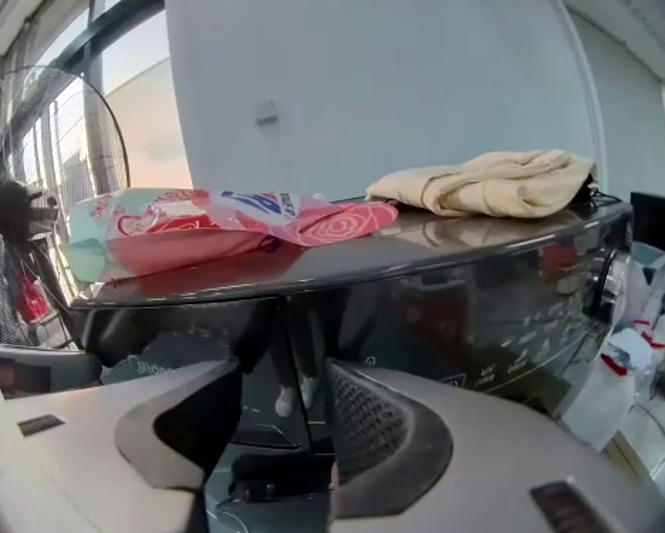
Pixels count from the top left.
[request] The spot at pixel (408, 103) or the spot at pixel (107, 266): which one is farther away from the camera?
[reply] spot at pixel (408, 103)
[request] What is the true 3D distance from the spot at pixel (340, 269) to the spot at pixel (107, 266) in m? No need to be exact.
[reply] 0.18
[request] What distance separates the spot at pixel (317, 91) from the camera in m? No need to be exact.
[reply] 0.67
[request] Tell me which of the spot at pixel (256, 131) and the spot at pixel (340, 269) sits nearer to the lens.
[reply] spot at pixel (340, 269)
